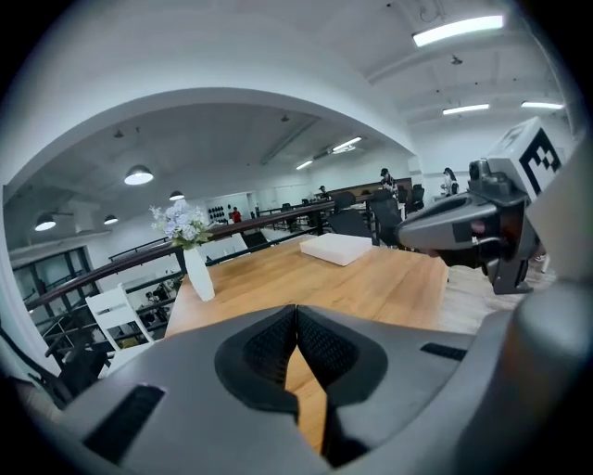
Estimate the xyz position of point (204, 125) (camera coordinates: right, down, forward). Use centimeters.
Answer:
(-200.2, -248.4, 231.4)

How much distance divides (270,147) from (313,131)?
1.541 metres

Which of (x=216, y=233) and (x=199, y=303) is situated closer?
(x=199, y=303)

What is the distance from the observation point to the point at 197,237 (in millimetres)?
449

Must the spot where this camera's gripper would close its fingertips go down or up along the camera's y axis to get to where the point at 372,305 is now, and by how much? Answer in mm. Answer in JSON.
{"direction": "down", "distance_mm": 133}

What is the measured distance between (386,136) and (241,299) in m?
3.437

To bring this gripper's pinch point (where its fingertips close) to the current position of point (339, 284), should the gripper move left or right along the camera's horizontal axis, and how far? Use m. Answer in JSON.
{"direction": "right", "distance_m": 0.148}

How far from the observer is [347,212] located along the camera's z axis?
1315mm

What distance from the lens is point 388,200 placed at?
1910 millimetres

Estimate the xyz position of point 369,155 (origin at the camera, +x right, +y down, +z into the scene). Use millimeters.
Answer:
(2759, -3027, 4407)

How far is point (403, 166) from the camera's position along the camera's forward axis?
146.34 inches

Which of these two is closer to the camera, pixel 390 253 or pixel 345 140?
pixel 390 253

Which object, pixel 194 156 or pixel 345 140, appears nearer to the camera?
pixel 194 156

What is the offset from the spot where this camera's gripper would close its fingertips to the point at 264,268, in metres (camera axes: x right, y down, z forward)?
(-0.160, 0.106, 0.587)

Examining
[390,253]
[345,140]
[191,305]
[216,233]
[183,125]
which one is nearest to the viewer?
[191,305]

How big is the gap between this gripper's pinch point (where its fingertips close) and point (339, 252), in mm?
501

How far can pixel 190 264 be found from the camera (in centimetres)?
42.2

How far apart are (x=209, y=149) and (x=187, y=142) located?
779mm

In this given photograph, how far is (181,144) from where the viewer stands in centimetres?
258.7

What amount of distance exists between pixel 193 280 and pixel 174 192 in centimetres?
520.6

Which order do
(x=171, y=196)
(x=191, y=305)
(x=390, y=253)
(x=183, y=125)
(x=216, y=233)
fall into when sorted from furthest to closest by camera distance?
(x=171, y=196)
(x=183, y=125)
(x=216, y=233)
(x=390, y=253)
(x=191, y=305)

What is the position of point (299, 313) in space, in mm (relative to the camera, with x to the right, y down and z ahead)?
(4, 58, 99)

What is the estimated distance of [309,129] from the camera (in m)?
3.527

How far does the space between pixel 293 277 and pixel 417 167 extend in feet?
17.739

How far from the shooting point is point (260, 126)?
9.947 ft

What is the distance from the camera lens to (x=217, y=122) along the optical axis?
2395mm

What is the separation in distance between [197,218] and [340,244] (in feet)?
1.976
